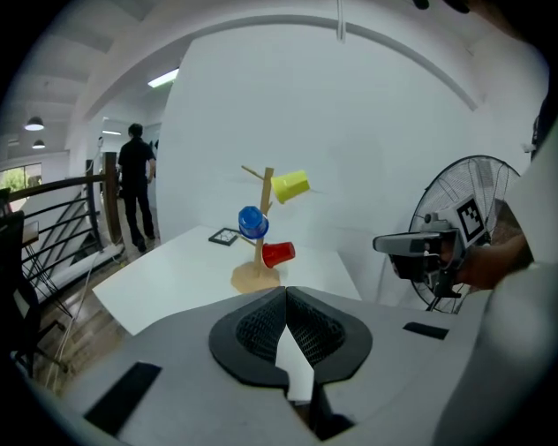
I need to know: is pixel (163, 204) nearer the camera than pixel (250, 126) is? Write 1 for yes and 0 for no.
0
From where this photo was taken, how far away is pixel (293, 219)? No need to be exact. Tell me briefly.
26 inches from the camera.
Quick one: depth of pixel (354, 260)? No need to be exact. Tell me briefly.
About 27 inches.
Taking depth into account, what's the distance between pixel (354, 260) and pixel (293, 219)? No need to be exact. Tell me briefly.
Approximately 17 inches.
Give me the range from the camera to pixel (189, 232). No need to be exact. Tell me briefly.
Estimated at 24 inches.
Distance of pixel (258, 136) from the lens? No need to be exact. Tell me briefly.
About 22 inches from the camera.
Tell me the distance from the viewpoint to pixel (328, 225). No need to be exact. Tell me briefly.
25 inches, roughly.
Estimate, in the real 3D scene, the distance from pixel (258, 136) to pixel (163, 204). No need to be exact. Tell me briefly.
About 29 inches, straight-line.
